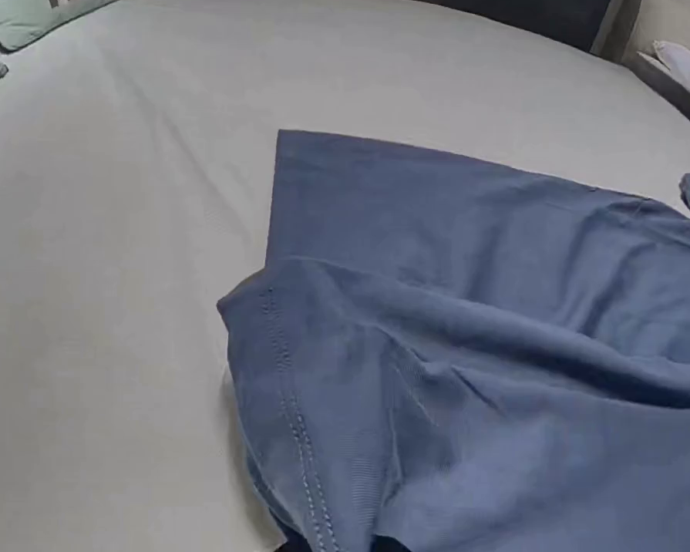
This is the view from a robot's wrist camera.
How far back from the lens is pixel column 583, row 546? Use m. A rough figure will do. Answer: Its depth is about 0.14 m.
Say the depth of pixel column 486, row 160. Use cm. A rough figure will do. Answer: Pixel column 486, row 160 sits about 38 cm away.
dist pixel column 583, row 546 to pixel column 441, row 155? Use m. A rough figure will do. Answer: Straight line: 0.29 m.
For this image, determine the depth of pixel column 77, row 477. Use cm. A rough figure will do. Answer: The camera is 15 cm from pixel column 77, row 477.
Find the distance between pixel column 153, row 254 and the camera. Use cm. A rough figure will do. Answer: Close to 24 cm.
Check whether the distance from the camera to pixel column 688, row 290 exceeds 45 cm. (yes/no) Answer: No
